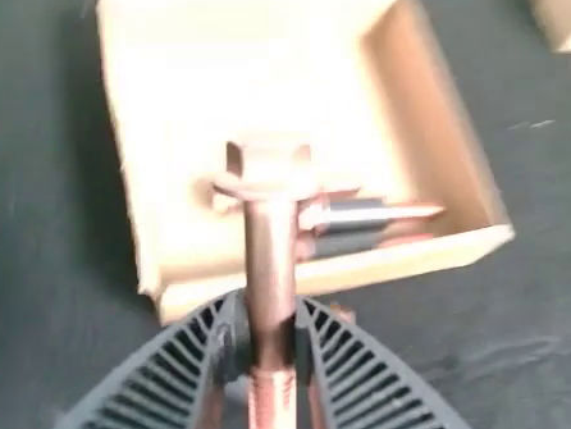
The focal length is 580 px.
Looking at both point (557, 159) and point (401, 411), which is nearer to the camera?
point (401, 411)

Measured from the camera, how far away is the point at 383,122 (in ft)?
1.081

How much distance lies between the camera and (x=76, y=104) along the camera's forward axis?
0.315 metres

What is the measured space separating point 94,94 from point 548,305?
26.5 centimetres

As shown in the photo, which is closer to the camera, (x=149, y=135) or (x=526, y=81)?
(x=149, y=135)

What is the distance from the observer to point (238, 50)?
1.099 feet

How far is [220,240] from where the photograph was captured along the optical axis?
0.943 feet

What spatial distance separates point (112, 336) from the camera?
26.2 centimetres

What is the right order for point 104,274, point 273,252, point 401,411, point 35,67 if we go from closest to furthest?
point 401,411, point 273,252, point 104,274, point 35,67

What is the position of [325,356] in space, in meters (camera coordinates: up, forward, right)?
(-0.026, 0.105, 0.007)

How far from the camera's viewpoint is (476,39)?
371 millimetres

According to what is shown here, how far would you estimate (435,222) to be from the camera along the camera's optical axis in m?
0.296

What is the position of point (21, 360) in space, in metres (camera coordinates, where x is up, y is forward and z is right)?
(-0.062, 0.254, -0.111)

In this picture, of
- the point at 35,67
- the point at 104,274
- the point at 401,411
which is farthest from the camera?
the point at 35,67

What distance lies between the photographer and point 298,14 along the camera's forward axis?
0.323 metres

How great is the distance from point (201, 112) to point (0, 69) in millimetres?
106

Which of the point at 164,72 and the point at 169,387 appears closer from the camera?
the point at 169,387

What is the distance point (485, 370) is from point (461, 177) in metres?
0.095

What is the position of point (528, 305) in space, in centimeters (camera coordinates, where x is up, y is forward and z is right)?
(-4.7, 29.0, 12.5)

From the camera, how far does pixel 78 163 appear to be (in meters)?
0.300

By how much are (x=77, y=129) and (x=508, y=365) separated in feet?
0.811

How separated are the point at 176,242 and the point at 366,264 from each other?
9.4 centimetres

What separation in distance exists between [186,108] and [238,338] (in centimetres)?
22.1
